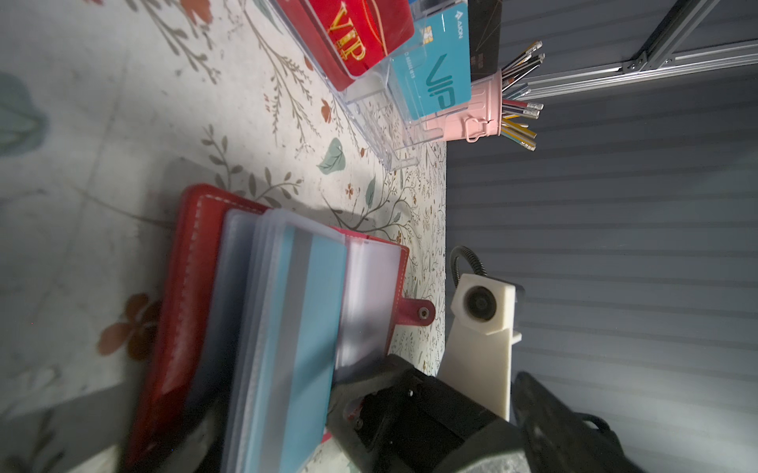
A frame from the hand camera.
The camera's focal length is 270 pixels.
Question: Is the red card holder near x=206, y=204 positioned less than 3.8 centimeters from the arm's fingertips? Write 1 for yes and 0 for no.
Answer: 0

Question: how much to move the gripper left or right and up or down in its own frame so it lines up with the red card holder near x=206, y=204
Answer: left by 5.1 centimeters, up by 6.0 centimeters

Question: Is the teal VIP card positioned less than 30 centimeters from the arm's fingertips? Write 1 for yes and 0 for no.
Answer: 1

